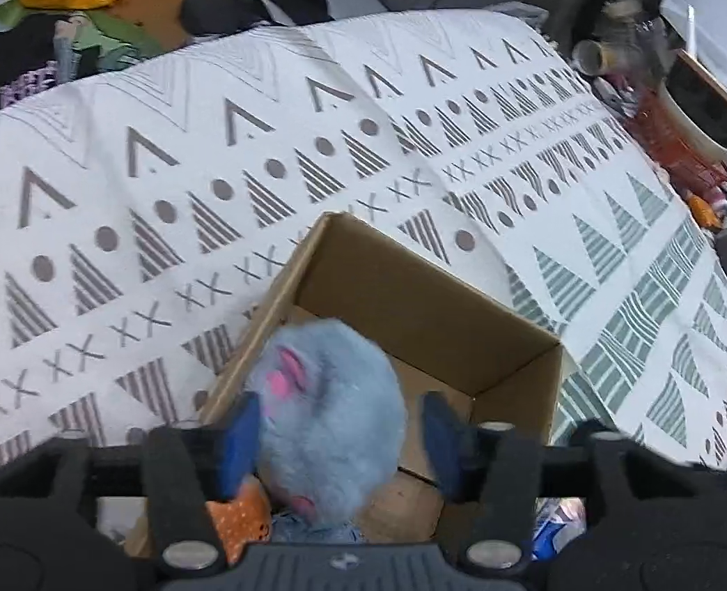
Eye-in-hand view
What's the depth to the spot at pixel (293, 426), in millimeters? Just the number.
228

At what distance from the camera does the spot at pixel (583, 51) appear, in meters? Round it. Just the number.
0.75

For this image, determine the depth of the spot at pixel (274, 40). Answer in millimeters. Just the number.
429

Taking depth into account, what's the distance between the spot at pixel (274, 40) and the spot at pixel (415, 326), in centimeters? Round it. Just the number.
30

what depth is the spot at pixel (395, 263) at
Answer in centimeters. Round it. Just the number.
28

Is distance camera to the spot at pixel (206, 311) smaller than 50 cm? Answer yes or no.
yes

